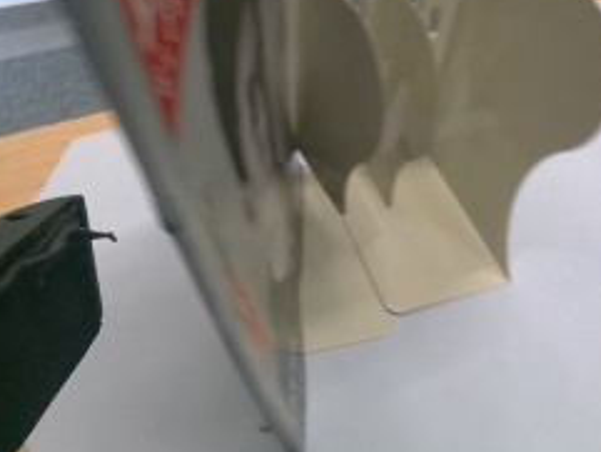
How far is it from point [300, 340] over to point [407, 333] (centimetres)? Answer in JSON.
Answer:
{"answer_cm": 6.6}
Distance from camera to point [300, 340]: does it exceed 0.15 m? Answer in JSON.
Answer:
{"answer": true}
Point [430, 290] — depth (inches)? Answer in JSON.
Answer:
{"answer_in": 13.2}
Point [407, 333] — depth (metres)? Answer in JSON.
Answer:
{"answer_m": 0.316}
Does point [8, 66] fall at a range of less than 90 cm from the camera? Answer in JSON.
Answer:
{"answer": false}
